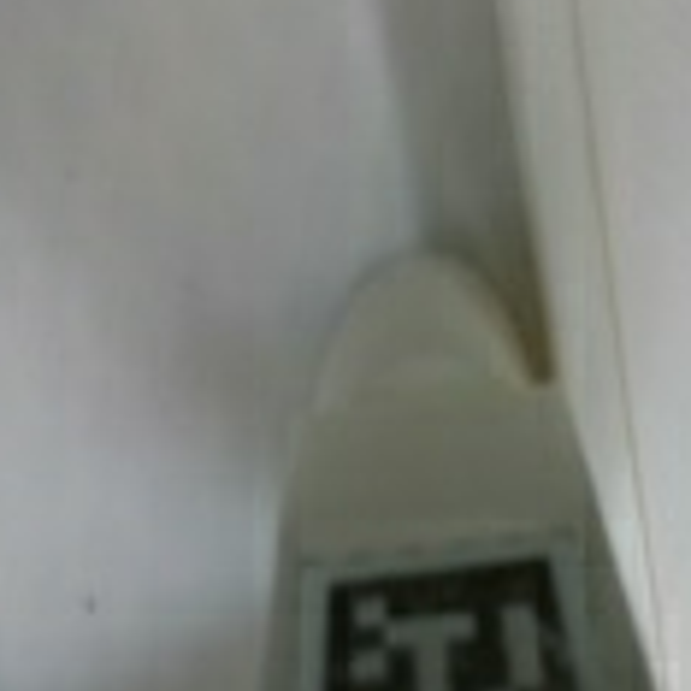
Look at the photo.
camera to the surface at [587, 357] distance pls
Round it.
approx. 11 cm

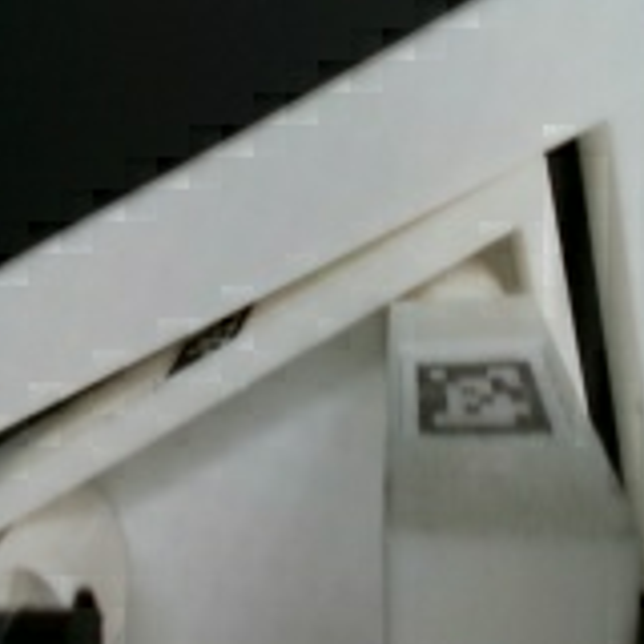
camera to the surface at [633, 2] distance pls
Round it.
approx. 13 cm

